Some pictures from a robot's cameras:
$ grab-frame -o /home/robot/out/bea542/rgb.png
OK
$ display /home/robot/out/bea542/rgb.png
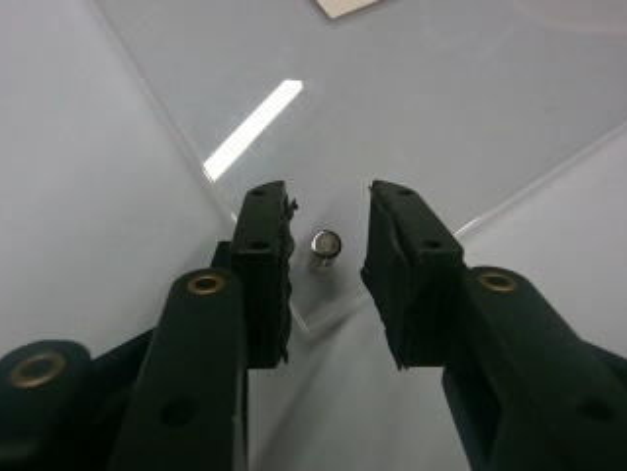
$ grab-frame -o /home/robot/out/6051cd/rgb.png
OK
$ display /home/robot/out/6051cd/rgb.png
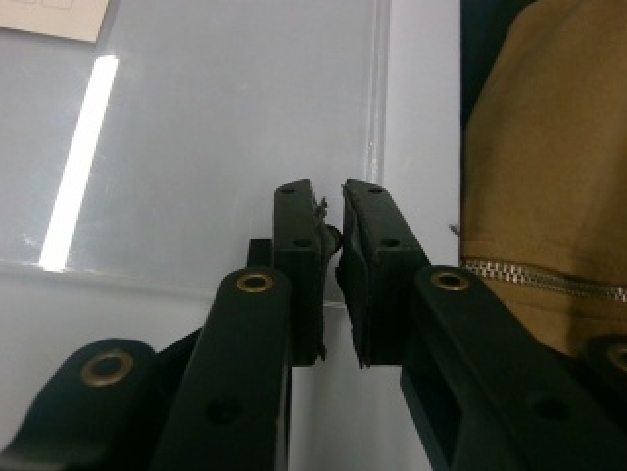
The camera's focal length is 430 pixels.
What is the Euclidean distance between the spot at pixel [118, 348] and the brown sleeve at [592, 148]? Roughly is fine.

About 7 in.

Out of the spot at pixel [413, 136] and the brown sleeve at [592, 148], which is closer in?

Looks like the spot at pixel [413, 136].

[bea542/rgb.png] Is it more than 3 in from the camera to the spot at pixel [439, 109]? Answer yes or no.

yes

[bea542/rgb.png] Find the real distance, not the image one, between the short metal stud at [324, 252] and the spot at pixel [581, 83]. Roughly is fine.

5 in or so.

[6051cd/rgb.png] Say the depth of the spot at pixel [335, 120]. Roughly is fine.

5 in, roughly.

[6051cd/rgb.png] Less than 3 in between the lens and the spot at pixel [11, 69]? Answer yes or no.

no

